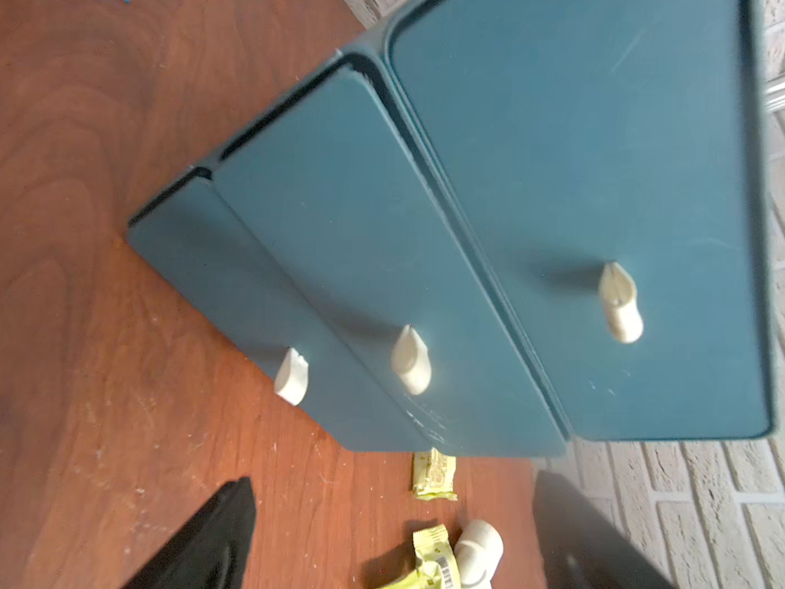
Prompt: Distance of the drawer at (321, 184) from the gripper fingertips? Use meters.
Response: 0.086

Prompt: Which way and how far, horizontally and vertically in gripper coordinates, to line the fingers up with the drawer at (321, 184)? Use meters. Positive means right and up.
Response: [-0.025, 0.057]

